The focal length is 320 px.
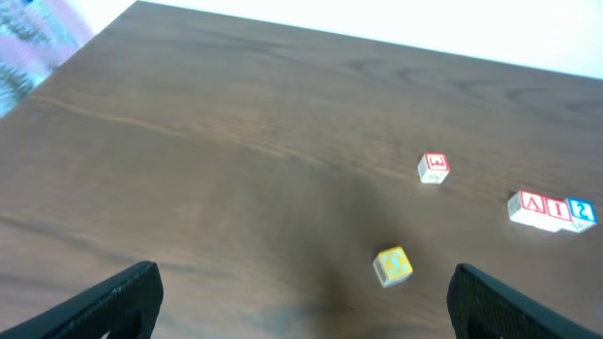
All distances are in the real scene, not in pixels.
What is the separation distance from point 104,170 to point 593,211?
0.65 metres

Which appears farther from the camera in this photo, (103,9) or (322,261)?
(103,9)

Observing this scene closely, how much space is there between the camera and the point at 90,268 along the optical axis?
35.9 cm

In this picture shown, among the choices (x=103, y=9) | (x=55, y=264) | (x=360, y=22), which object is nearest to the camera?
(x=55, y=264)

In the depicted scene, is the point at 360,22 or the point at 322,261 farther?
the point at 360,22

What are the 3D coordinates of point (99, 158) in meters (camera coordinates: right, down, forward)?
(-0.291, -0.016, 0.449)

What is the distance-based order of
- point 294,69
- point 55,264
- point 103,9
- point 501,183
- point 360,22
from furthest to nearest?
point 103,9
point 360,22
point 294,69
point 501,183
point 55,264

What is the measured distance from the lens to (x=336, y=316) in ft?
1.12

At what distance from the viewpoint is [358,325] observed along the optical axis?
33.7 centimetres

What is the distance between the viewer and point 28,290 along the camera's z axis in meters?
0.34

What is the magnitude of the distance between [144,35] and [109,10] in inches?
10.22

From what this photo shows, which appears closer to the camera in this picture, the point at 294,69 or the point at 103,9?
the point at 294,69

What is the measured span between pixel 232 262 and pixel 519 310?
1.115ft

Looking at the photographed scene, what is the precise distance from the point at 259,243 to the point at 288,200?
69 millimetres

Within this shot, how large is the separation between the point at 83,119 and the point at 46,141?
0.06 metres

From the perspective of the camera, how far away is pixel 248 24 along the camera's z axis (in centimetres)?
66.1

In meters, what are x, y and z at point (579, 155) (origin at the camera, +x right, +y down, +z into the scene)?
(0.438, -0.022, 0.489)

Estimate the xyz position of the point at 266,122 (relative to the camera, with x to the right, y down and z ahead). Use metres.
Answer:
(-0.055, -0.075, 0.501)

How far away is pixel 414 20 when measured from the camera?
2.039 ft

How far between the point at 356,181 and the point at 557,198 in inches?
11.34

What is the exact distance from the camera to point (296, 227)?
400mm

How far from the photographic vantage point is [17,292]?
341 millimetres

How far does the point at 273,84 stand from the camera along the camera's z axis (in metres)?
0.55
